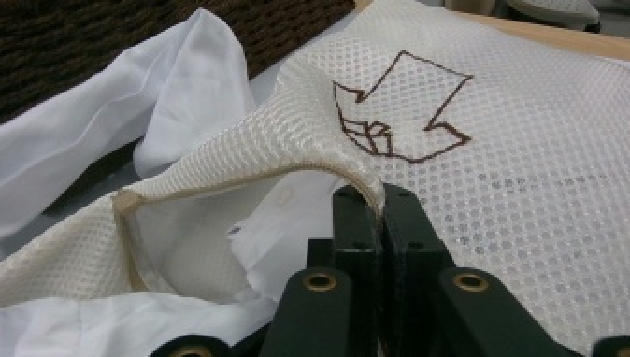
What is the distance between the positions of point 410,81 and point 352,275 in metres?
0.122

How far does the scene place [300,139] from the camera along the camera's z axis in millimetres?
107

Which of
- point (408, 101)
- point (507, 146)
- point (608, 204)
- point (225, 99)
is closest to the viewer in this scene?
point (608, 204)

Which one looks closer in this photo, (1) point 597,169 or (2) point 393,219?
(2) point 393,219

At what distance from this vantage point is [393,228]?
85mm

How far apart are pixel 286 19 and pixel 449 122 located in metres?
0.261

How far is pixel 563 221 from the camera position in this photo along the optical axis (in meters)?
0.118

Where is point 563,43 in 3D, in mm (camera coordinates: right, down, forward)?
(229, -124, 364)

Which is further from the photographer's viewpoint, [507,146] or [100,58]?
[100,58]

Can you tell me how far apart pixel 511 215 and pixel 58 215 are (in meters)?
0.268

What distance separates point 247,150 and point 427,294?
6.5 centimetres

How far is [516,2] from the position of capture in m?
1.502

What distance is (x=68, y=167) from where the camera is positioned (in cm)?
21.6

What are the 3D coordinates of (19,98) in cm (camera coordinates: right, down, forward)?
(-16.5, -4.5, 23.6)

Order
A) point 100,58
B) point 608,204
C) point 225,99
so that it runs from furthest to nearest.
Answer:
point 100,58 → point 225,99 → point 608,204

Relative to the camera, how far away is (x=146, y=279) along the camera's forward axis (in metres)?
0.182

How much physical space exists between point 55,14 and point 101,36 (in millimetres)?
27

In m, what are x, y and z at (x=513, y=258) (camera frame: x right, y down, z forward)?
(0.056, 0.023, 0.110)

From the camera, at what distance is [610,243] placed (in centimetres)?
11.3

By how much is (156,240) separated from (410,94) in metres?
0.126

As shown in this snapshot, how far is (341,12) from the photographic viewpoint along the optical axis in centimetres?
43.7

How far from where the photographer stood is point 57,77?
247 millimetres

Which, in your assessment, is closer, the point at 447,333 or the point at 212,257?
the point at 447,333
